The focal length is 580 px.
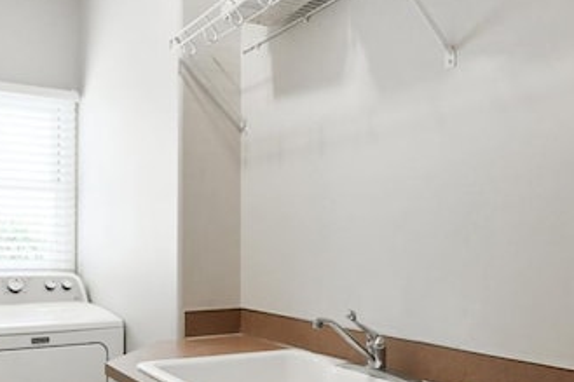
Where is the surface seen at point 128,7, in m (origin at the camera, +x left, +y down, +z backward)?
(0.71, -0.81, -2.58)

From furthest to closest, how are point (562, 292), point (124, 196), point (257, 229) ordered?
1. point (124, 196)
2. point (257, 229)
3. point (562, 292)

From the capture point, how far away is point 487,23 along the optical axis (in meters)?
1.37

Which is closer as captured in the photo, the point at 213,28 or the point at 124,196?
the point at 213,28

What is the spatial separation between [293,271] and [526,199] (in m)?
0.80

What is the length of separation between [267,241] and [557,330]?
1007 millimetres

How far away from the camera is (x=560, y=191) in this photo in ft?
3.96

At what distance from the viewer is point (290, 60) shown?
1.94 meters

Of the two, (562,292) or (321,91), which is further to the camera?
(321,91)

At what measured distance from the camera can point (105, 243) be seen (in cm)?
270

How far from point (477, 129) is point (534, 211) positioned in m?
0.23

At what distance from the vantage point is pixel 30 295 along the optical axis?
8.98 ft

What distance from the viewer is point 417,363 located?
1443 millimetres

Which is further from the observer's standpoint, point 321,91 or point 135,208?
point 135,208

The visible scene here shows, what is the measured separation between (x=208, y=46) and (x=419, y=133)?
37.7 inches

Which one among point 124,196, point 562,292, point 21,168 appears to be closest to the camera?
point 562,292

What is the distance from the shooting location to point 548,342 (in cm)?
120

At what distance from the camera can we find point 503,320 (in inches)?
50.4

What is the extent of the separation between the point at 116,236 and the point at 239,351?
1107 millimetres

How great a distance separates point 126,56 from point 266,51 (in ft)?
2.73

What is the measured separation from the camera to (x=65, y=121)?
314 centimetres

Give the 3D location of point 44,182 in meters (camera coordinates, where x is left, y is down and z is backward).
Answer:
(1.34, -0.05, -3.05)

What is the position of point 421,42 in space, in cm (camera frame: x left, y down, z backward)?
(-31, -35, -151)
